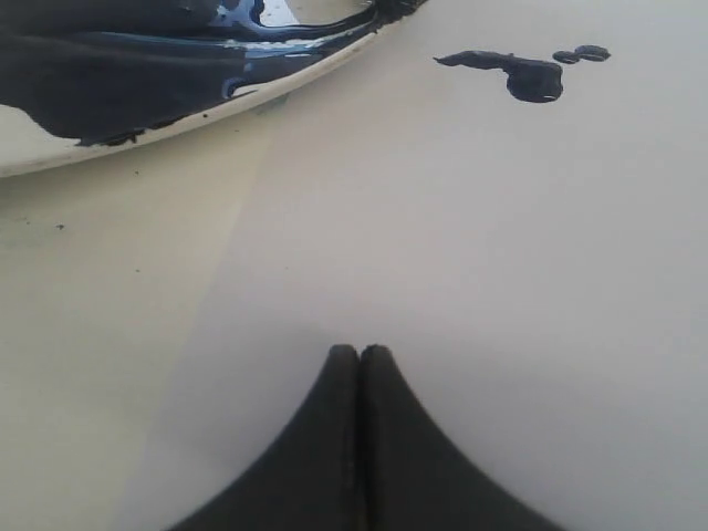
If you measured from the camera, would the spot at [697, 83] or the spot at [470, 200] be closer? the spot at [470, 200]
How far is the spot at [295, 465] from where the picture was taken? approximately 73 millimetres
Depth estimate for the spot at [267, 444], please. approximately 119 millimetres
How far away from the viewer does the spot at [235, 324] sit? approximately 136 millimetres
